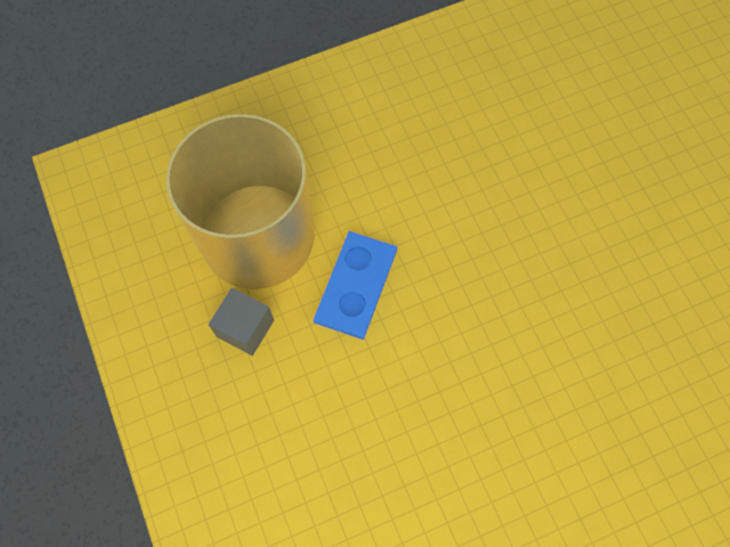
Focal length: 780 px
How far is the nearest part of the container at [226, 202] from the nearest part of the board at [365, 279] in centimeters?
roughly 3 centimeters
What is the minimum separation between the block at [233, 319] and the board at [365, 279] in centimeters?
roughly 4 centimeters
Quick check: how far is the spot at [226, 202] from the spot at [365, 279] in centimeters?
roughly 17 centimeters
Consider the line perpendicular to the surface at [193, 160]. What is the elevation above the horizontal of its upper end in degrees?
roughly 0°
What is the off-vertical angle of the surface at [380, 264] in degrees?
roughly 90°
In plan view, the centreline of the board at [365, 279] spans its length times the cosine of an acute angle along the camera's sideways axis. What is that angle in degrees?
roughly 70°
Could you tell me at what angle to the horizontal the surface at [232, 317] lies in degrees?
roughly 0°
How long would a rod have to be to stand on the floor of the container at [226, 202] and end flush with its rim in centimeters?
roughly 13 centimeters
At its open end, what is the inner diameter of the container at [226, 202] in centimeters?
roughly 11 centimeters
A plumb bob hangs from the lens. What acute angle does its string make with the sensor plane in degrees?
roughly 69°
